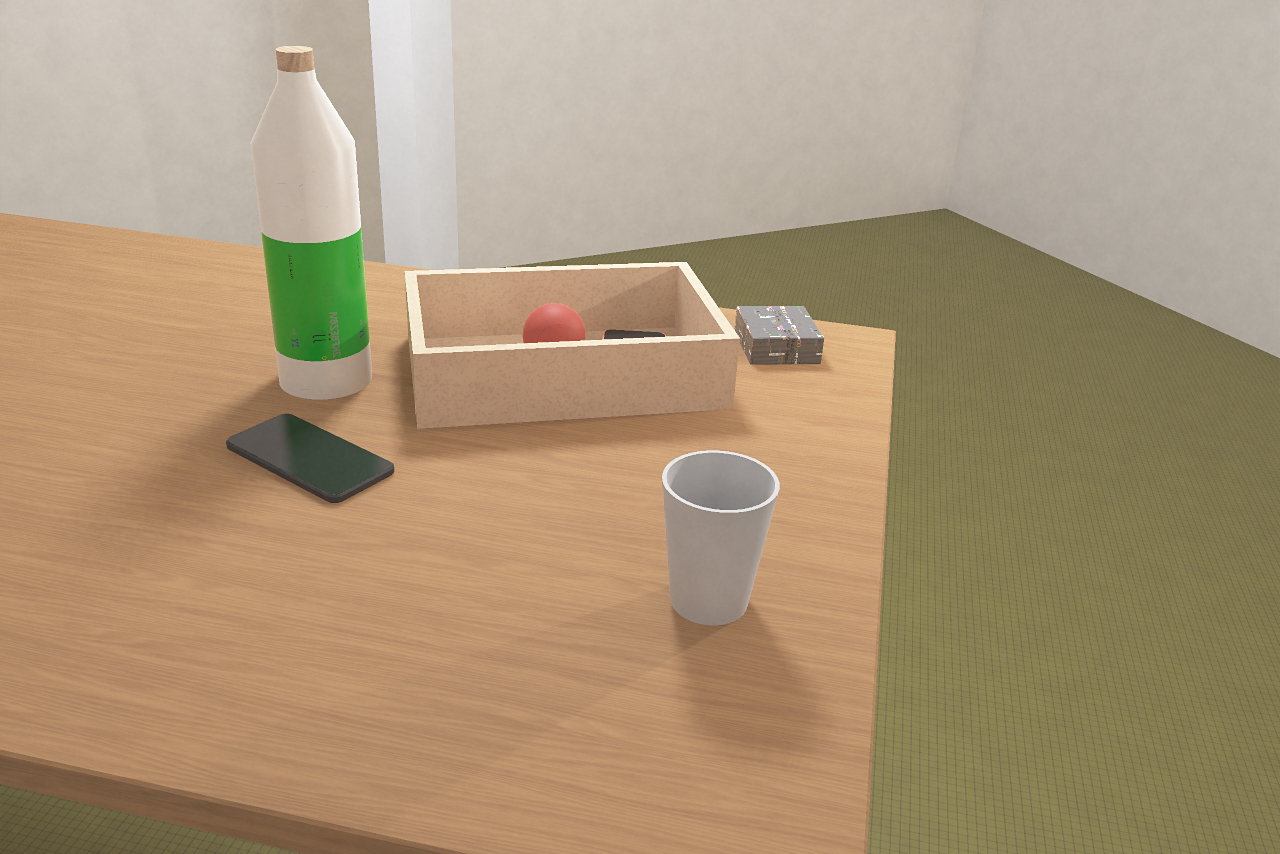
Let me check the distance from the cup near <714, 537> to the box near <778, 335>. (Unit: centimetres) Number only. 46.1
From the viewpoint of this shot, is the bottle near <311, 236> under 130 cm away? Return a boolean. True
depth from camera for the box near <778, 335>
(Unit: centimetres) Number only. 116.3
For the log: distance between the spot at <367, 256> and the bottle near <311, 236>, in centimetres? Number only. 258.1
